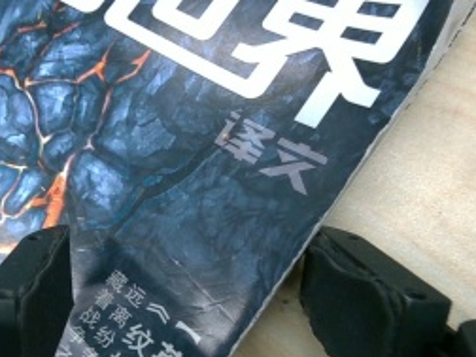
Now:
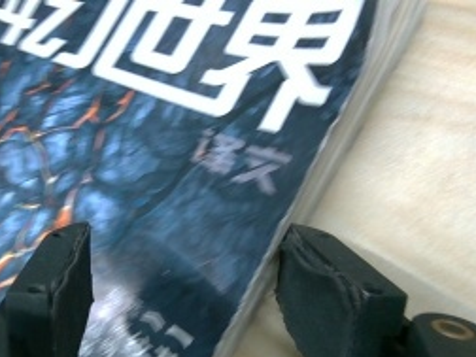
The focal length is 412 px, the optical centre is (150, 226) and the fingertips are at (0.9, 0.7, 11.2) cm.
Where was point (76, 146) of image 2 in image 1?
[76, 104]
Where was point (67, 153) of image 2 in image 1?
[64, 111]
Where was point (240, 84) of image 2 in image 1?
[276, 66]
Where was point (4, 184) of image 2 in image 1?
out of view
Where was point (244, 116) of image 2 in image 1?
[278, 103]
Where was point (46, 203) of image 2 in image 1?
[36, 165]
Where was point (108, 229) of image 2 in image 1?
[111, 206]
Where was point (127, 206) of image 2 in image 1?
[135, 184]
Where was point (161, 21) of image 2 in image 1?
out of view
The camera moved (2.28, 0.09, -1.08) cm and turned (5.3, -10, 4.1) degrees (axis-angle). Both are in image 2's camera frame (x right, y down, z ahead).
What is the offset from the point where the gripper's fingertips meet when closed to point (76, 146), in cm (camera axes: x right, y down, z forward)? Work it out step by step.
In image 1: (76, 104)
Lens distortion: small
Without the rotation = (76, 104) rotated by (-5.3, 10, -4.1) degrees = (143, 149)
Shift in x = 143 - 76 = 67 px
Pixels from centre = 143 - 150 = -7 px
Depth = (focal length · move right - pixels from centre · move ahead) / shift = (412 · 2.28 - (-7) · (-1.08)) / 67 = (939.36 - 7.56) / 67 = 931.8 / 67 = 13.9 cm
Right of the camera = (x - centre x) · depth / focal length = (76 - 150) · 13.9 / 412 = -2.5 cm
Down from the camera = (y - centre y) · depth / focal length = (146 - 226) · 13.9 / 412 = -2.7 cm
Offset = (right, down, depth) - fingertips = (-2.5, -2.7, 13.9) - (0.9, 0.7, 11.2) = (-3.4, -3.4, 2.7) cm
Between the fingers? no
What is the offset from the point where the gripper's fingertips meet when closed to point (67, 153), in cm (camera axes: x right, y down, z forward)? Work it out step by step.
In image 1: (64, 111)
Lens distortion: small
Without the rotation = (64, 111) rotated by (-5.3, 10, -4.1) degrees = (132, 157)
Shift in x = 132 - 67 = 65 px
Pixels from centre = 132 - 150 = -18 px
Depth = (focal length · move right - pixels from centre · move ahead) / shift = (412 · 2.28 - (-18) · (-1.08)) / 65 = (939.36 - 19.44) / 65 = 919.92 / 65 = 14.2 cm
Right of the camera = (x - centre x) · depth / focal length = (67 - 150) · 14.2 / 412 = -2.9 cm
Down from the camera = (y - centre y) · depth / focal length = (153 - 226) · 14.2 / 412 = -2.5 cm
Offset = (right, down, depth) - fingertips = (-2.9, -2.5, 14.2) - (0.9, 0.7, 11.2) = (-3.8, -3.2, 3.0) cm
Between the fingers? no
